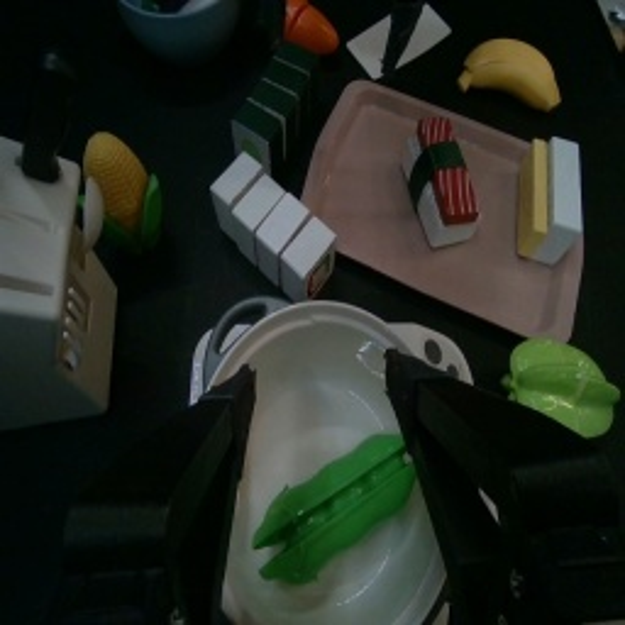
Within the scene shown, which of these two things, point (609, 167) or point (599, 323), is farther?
point (609, 167)

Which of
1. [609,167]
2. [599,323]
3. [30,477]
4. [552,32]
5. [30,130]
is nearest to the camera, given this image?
[30,130]

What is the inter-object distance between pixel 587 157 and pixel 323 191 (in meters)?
0.25

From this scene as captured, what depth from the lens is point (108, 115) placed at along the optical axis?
35.1 centimetres

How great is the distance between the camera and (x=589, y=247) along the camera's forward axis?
317 mm

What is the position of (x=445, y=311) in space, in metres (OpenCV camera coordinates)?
(0.100, -0.002, 0.291)

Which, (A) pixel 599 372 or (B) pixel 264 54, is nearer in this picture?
(A) pixel 599 372

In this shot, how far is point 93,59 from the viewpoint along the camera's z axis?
37.6 cm

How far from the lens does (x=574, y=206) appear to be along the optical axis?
281 mm

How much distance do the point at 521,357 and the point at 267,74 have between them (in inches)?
10.17

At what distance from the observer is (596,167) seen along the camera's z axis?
0.35m

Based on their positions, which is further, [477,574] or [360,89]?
[360,89]

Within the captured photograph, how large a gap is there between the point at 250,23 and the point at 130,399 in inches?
11.96

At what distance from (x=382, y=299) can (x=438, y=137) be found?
0.11 meters

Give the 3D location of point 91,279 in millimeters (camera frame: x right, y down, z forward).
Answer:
(-138, -17, 235)

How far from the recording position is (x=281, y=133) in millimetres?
311

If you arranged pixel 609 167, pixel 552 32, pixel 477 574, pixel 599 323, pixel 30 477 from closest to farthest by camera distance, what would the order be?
1. pixel 477 574
2. pixel 30 477
3. pixel 599 323
4. pixel 609 167
5. pixel 552 32

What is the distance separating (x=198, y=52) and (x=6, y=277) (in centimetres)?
25.9

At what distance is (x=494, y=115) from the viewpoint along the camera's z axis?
366mm

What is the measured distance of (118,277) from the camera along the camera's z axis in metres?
0.29

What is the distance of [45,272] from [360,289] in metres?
0.20

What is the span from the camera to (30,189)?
0.18 meters

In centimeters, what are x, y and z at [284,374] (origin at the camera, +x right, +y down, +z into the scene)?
(-1.6, 2.4, 20.6)
